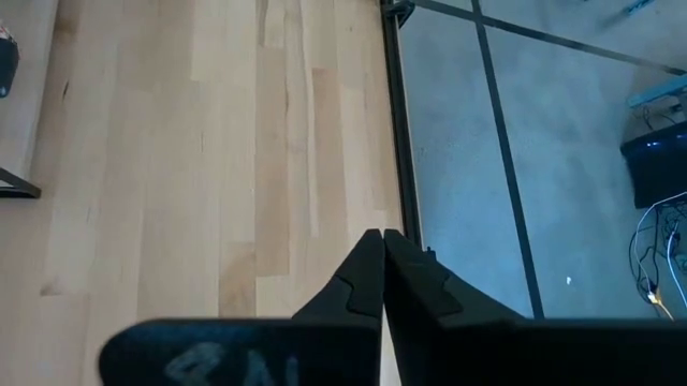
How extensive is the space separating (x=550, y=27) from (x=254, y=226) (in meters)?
2.790

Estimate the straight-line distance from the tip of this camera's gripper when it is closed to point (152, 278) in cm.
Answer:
41.4

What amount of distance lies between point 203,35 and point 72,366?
1.532ft

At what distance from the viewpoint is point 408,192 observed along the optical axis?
1.936 ft

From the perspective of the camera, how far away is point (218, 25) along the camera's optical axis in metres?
0.548

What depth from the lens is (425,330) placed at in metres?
0.065

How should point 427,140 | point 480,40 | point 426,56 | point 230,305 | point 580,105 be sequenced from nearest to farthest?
point 230,305
point 427,140
point 426,56
point 480,40
point 580,105

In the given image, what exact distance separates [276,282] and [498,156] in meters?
1.762

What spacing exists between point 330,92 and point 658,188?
2.597m

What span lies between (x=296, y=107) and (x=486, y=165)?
1.564m

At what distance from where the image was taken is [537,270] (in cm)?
183.9

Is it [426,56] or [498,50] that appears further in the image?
[498,50]

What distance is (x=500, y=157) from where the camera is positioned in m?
1.934

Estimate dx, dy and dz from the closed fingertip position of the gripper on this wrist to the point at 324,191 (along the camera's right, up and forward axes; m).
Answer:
(-0.040, 0.018, 0.436)

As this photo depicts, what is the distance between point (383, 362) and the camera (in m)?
0.509

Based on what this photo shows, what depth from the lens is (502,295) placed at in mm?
1710

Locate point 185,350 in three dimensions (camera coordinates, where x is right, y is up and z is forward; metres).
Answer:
(-0.015, -0.016, 0.034)

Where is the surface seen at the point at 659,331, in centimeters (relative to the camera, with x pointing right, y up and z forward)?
(3.1, -1.4, 3.4)

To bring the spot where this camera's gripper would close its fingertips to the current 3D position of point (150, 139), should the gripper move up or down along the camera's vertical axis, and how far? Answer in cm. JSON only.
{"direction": "up", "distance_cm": 8.8}

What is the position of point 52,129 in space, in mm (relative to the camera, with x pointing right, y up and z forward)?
(-361, 77, 427)

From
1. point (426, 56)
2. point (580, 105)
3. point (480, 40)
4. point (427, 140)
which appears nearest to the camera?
point (427, 140)

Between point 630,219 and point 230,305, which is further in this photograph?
point 630,219

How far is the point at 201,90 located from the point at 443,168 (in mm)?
1433

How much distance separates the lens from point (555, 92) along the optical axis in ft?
7.460

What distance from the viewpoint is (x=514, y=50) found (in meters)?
2.217

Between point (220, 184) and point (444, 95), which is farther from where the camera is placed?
point (444, 95)

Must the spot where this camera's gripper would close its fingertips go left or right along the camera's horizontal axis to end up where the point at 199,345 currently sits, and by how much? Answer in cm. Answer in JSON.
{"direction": "left", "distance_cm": 2.5}
